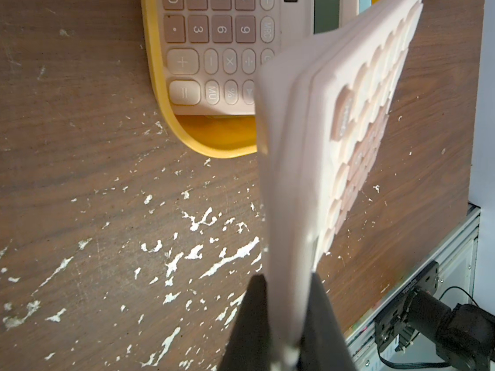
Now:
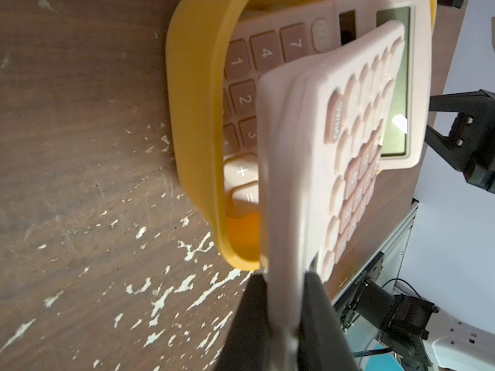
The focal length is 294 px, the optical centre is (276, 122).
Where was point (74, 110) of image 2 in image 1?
[89, 101]
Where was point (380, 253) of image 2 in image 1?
[433, 262]
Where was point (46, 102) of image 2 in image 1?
[70, 96]
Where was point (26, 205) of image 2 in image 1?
[62, 168]
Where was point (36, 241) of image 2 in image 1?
[70, 195]
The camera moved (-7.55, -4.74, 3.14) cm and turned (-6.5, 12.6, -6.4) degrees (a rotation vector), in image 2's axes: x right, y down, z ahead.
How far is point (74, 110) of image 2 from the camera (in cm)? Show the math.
Match in image 1: (89, 101)
Lens distortion: small
With the camera's turn undone = (89, 101) rotated by (6.5, -12.6, 6.4) degrees = (-18, 30)
Shift in x = -18 − 74 = -92 px
Pixels from centre = -18 − 276 = -294 px
Depth = (focal length × move right − pixels from centre × move ahead) / shift = (294 × (-7.55) − (-294) × 3.14) / (-92) = (-2219.7 − (-923.16)) / (-92) = -1296.54 / (-92) = 14.1 cm
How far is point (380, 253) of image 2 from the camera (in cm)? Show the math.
Match in image 1: (433, 262)
Lens distortion: small, but non-square pixels can throw off triangulation
Depth by eye ≈ 63.0 cm
